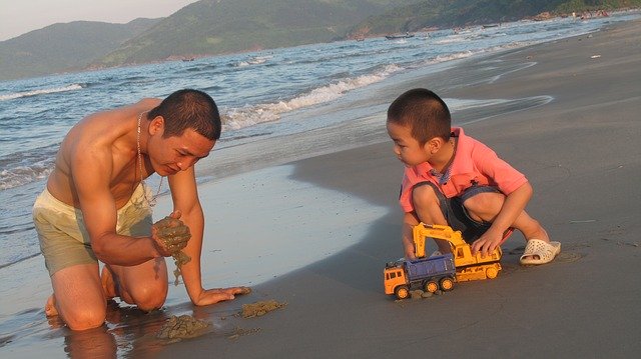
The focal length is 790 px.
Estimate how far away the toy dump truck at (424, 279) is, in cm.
355.9
